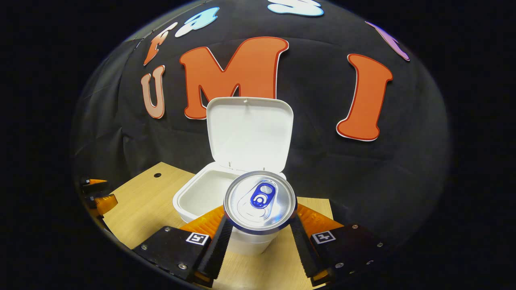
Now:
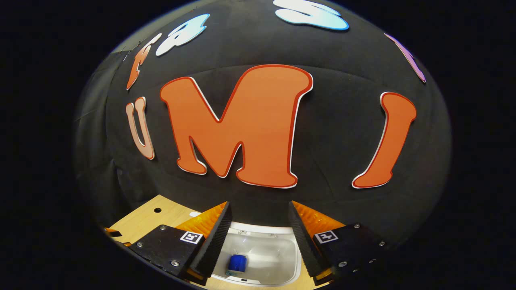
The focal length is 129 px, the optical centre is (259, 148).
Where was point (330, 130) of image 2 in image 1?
[306, 76]
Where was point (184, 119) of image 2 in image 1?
[197, 74]
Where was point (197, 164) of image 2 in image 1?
[202, 109]
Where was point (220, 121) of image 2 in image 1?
[224, 71]
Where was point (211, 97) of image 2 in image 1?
[219, 57]
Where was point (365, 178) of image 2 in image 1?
[349, 127]
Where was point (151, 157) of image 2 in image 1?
[160, 115]
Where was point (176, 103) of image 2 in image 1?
[192, 63]
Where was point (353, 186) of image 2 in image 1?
[338, 132]
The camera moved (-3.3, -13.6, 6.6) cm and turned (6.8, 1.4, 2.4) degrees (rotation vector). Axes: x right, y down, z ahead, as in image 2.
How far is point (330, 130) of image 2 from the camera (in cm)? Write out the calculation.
In image 1: (306, 76)
Lens distortion: too large to triangulate
Estimated depth ≈ 21.6 cm
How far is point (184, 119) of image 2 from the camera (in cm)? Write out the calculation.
In image 1: (197, 74)
Lens distortion: too large to triangulate
Estimated depth ≈ 25.3 cm
